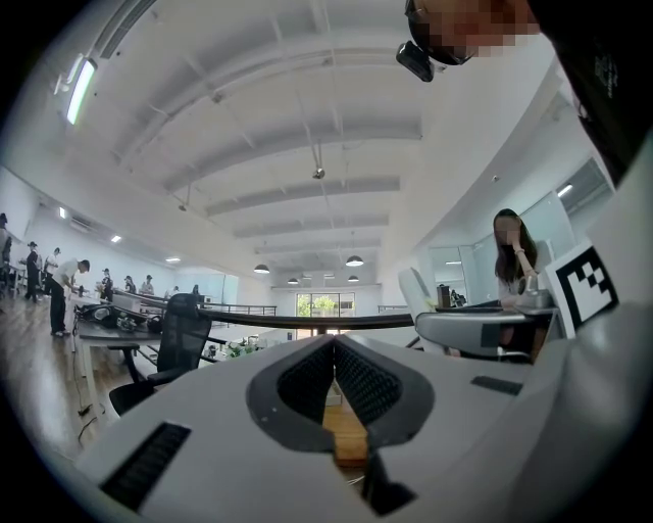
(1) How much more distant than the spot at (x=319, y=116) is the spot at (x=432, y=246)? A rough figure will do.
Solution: 168cm
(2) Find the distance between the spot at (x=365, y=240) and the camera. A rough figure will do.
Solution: 583cm
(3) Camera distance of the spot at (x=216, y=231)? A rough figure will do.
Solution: 445cm
